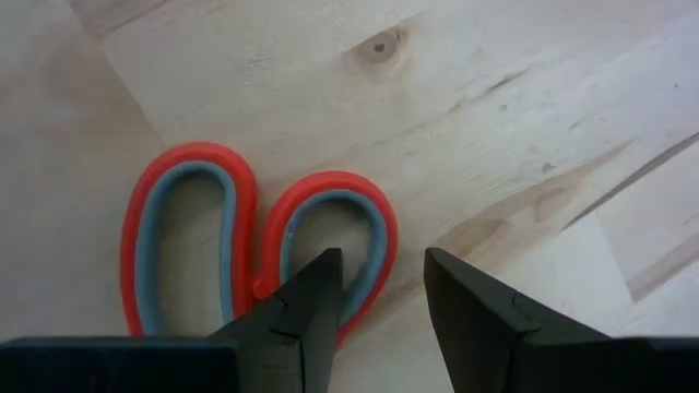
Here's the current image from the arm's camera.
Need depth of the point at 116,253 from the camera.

About 0.093 m.

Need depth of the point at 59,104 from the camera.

About 0.086 m.

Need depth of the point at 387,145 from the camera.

About 0.103 m.

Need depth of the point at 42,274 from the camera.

About 0.091 m.

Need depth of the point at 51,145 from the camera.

About 0.087 m.

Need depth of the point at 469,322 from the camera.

About 0.075 m.

